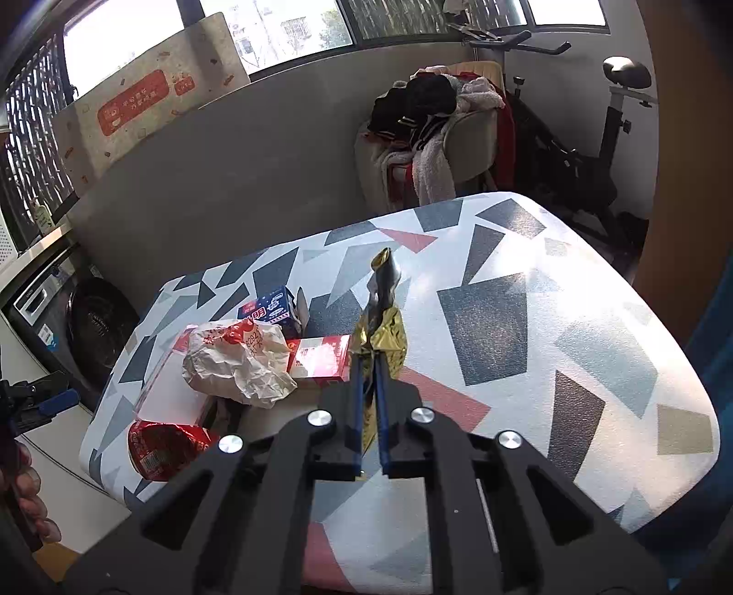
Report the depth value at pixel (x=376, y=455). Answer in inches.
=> 8.4
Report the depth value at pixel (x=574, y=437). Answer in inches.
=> 6.3
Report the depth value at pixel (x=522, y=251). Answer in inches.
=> 13.8
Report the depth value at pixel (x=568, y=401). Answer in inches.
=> 7.3
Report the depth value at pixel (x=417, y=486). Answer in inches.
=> 7.2
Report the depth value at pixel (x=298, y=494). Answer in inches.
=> 2.0
